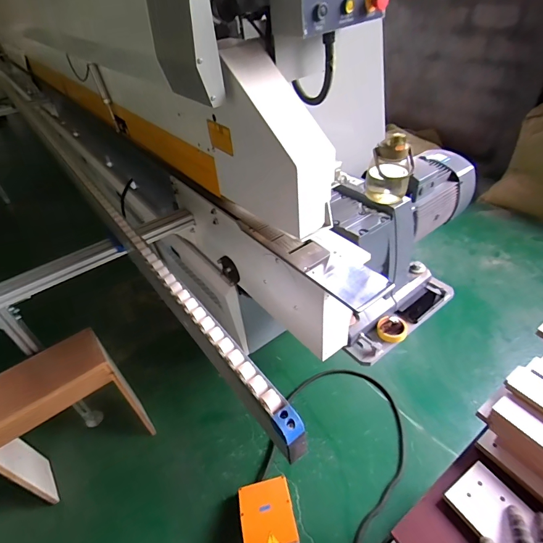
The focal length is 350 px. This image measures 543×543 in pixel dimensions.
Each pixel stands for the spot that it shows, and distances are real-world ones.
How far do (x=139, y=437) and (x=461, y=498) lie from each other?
4.474 feet

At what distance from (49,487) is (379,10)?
1828mm

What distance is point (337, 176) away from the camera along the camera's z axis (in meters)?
0.85

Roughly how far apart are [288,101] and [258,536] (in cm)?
130.0

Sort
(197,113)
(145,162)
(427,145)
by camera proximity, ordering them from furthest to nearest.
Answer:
1. (427,145)
2. (145,162)
3. (197,113)

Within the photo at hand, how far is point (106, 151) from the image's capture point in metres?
2.23

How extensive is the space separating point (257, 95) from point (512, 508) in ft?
2.95

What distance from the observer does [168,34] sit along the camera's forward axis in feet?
2.62

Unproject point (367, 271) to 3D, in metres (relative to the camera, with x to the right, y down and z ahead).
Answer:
(0.233, -0.001, 0.860)

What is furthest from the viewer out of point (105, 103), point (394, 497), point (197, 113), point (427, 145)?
point (427, 145)

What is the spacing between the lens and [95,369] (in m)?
1.17

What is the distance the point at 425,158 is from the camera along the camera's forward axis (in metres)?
1.17

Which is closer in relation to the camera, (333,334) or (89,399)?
(333,334)

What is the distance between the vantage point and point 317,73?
0.86 m

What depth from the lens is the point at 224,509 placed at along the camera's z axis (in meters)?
1.31

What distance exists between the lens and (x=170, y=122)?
1.14m

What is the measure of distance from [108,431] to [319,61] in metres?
1.68

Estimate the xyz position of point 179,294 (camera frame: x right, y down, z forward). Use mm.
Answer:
(-220, 55, 847)

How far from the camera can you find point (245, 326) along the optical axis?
4.897 feet

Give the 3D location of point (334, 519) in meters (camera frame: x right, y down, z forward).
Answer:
(0.227, 0.890, 1.274)

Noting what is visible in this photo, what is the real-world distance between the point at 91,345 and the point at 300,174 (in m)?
0.96

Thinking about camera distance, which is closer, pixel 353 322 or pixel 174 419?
pixel 353 322

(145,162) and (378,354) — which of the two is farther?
(145,162)
